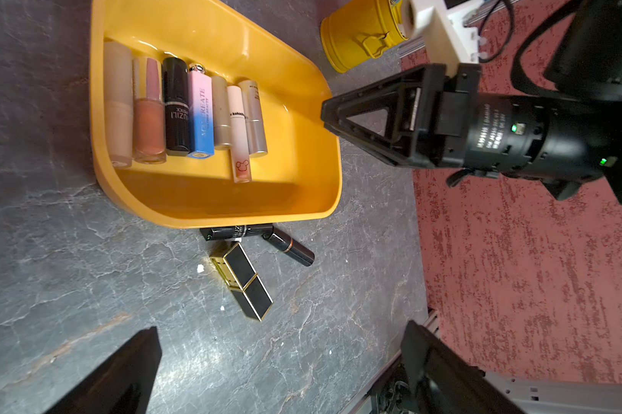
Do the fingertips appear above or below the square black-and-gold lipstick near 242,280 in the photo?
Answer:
below
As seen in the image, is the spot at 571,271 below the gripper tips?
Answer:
no
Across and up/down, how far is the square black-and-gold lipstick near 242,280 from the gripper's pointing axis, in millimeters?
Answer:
left 36 millimeters, down 87 millimeters
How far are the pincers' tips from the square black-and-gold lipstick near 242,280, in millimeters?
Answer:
151 millimeters
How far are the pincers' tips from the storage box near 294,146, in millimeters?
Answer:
272 millimeters
